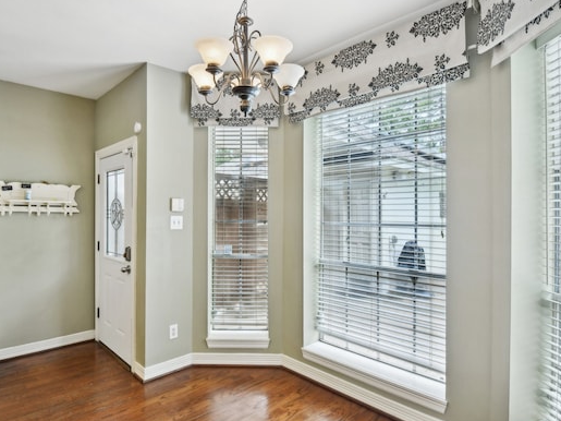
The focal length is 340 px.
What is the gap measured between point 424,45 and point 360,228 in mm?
1302

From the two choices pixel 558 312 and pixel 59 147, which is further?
pixel 59 147

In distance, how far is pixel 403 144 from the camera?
2.39m

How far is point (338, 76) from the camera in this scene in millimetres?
2596

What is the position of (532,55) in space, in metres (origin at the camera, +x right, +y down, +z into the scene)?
(1.34, -0.83, 1.85)

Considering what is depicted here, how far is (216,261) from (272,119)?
4.52 ft

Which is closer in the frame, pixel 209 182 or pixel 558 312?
pixel 558 312

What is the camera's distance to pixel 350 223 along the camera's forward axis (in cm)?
270

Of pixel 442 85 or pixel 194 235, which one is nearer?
pixel 442 85

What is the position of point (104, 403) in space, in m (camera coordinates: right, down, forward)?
(-1.29, 1.40, 2.42)

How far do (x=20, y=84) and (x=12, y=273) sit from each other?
184 cm

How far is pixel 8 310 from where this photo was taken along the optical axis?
3.14 m

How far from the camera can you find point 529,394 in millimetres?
1860

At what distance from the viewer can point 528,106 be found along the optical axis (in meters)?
1.85

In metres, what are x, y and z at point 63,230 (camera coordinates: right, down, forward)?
(-2.28, 0.21, 3.46)

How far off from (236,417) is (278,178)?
186 cm

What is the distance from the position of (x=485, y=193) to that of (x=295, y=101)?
5.27 ft

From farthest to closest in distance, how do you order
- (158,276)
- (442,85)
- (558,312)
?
(158,276)
(442,85)
(558,312)

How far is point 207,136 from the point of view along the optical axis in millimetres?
3065

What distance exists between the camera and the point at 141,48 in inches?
101

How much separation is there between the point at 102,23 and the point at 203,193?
146 centimetres

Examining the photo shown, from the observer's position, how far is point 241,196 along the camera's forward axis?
3078mm

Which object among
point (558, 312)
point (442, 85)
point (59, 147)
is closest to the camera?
point (558, 312)
